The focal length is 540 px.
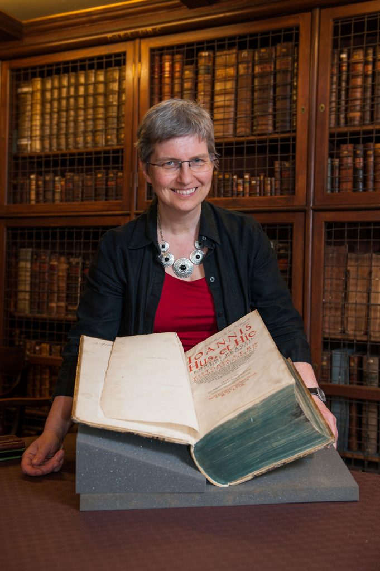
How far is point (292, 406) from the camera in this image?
2.19 feet

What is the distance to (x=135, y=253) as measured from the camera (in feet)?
4.73

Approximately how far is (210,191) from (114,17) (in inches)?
39.1

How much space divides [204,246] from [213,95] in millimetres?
1383

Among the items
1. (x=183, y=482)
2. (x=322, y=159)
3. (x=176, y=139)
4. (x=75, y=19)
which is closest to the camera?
(x=183, y=482)

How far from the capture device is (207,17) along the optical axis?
8.02ft

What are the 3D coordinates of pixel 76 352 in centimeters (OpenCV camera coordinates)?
(-24, 14, 116)

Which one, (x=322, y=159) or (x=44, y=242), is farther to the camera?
(x=44, y=242)

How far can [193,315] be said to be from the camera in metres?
1.42

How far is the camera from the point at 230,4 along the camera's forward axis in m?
2.39

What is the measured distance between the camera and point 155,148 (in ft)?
4.39

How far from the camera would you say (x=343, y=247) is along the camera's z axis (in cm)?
241

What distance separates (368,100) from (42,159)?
172 centimetres

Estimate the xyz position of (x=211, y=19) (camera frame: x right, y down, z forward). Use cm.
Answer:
(10, -120, 244)

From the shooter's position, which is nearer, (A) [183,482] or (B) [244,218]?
(A) [183,482]

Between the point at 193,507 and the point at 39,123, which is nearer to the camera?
the point at 193,507

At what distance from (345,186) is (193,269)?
1189 mm

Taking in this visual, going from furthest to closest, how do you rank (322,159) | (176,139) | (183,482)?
(322,159) > (176,139) > (183,482)

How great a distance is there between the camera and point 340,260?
2416 millimetres

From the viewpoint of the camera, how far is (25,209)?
296cm

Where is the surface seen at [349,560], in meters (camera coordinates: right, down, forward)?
(0.18, 0.30, 0.60)

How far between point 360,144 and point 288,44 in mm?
545

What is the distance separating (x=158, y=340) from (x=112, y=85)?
2.21 metres
